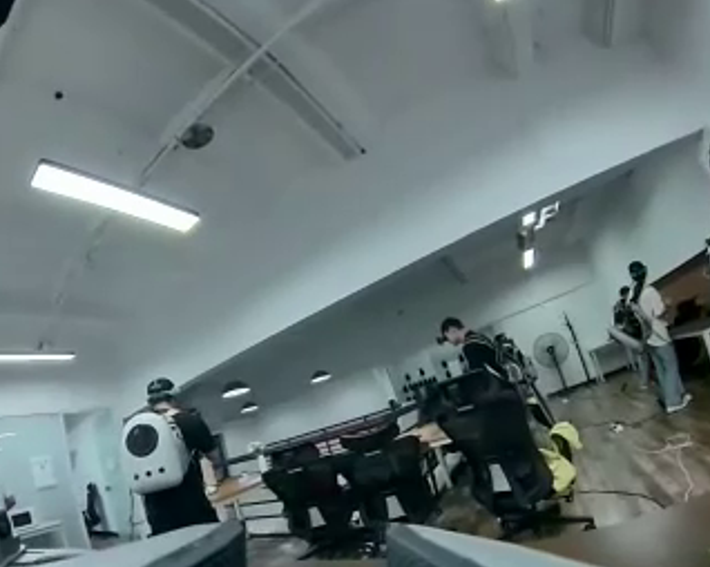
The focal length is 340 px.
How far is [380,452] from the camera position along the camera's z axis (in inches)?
67.59

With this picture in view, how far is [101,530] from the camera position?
153.66 inches

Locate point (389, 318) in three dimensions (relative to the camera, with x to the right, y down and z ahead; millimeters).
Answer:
(509, 493, 4929)

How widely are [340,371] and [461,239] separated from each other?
274.8 cm

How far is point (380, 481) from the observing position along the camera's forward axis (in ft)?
5.843

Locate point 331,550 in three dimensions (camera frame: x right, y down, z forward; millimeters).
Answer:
(-136, 2051, 2090)

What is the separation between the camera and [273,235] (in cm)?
372.0

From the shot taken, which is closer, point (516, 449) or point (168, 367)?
point (516, 449)

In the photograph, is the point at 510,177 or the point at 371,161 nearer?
the point at 510,177

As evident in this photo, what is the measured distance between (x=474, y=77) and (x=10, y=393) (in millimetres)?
7017

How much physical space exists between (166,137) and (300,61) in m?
1.287

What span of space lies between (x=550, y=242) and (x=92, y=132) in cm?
532.3

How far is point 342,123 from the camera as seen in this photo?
3049 millimetres

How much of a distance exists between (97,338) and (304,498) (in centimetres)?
510.0

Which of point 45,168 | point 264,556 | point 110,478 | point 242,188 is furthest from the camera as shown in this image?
point 110,478

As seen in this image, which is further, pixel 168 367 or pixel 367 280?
pixel 168 367

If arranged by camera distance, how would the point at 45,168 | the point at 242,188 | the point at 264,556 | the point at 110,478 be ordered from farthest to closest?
the point at 110,478 > the point at 242,188 > the point at 264,556 > the point at 45,168

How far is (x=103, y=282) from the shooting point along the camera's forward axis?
12.561 ft

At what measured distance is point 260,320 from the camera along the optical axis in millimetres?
3629

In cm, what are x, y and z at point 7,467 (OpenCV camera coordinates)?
(-485.3, 231.6, 277.7)

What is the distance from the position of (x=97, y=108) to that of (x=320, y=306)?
8.496ft

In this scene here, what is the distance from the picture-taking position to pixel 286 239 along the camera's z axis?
364.0cm

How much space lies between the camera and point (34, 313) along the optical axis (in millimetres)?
3704
